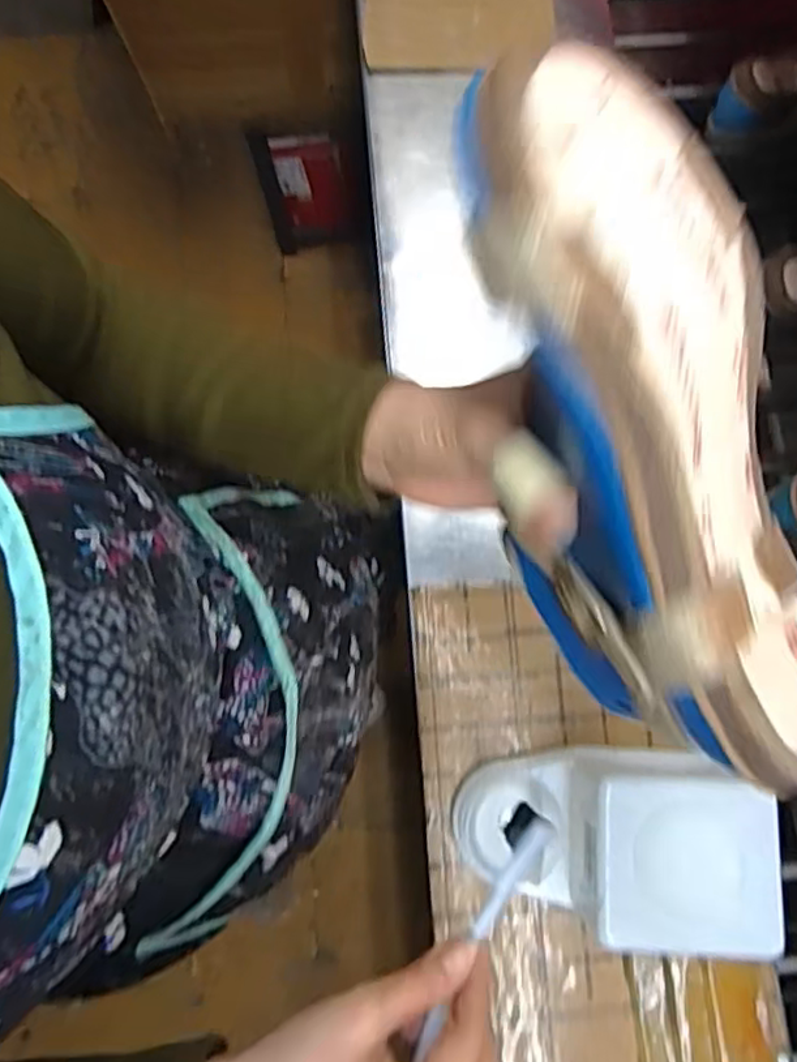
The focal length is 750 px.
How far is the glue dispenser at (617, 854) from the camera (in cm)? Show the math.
Edges: (451, 839), (780, 858)
Physical size ≈ 21.3 cm
Apparent size = √((780 − 451)² + (858 − 839)²) = 330 px
Distance = focal length × physical size ÷ apparent size = 750 × 21.3 ÷ 330 = 48.4 cm
